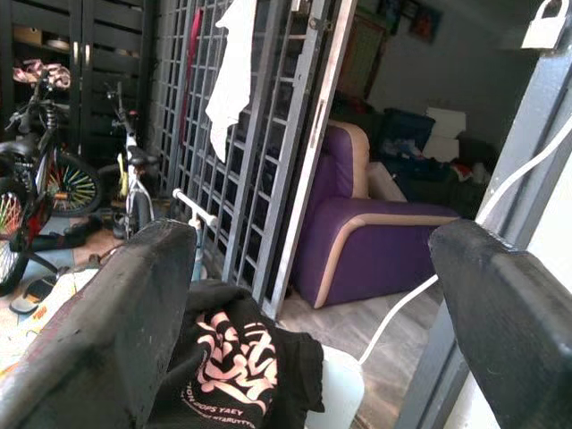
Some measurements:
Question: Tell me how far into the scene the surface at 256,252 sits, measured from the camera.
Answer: 1.42 m

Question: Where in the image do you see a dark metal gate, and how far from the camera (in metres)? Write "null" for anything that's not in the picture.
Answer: 259,116, 1.32 m

